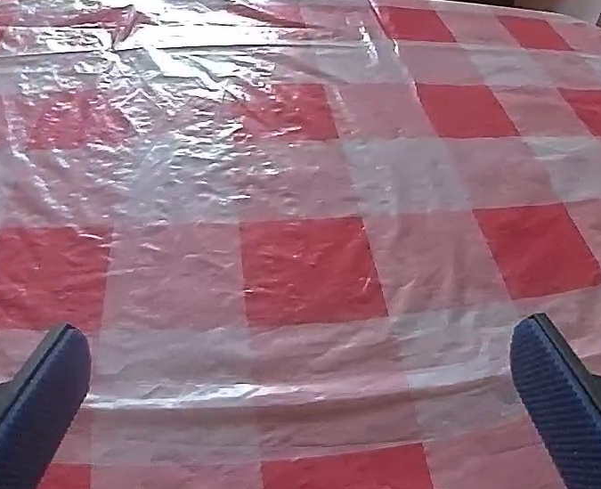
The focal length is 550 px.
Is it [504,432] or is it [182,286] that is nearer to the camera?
[504,432]

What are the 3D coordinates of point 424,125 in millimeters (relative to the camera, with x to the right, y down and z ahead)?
(71, -67, 302)

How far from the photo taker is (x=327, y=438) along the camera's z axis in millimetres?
180

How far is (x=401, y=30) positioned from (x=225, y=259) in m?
0.244

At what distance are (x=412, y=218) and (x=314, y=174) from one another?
0.173 feet

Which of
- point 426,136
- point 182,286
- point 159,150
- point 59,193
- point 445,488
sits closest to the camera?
point 445,488

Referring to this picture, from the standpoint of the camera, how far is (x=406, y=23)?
38.5 centimetres

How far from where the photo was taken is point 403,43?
1.197 ft

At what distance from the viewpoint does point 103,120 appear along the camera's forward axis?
0.926 feet

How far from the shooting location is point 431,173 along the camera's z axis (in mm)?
275

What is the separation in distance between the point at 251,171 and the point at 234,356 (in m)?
0.102

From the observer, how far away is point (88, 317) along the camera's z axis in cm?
20.2

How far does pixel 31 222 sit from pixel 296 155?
0.443 ft

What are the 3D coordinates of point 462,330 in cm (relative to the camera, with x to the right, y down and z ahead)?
(6.5, 3.6, 21.3)

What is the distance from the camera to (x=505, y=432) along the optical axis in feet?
0.603

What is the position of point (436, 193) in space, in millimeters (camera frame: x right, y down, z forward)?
(68, -24, 265)

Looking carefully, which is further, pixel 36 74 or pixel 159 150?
pixel 36 74

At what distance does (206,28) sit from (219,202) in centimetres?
17.1

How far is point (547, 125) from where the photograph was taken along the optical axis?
313mm

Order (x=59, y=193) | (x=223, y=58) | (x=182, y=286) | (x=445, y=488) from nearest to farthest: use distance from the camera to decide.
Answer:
(x=445, y=488), (x=182, y=286), (x=59, y=193), (x=223, y=58)

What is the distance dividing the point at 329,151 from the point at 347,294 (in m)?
0.089

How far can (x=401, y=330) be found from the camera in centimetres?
21.2
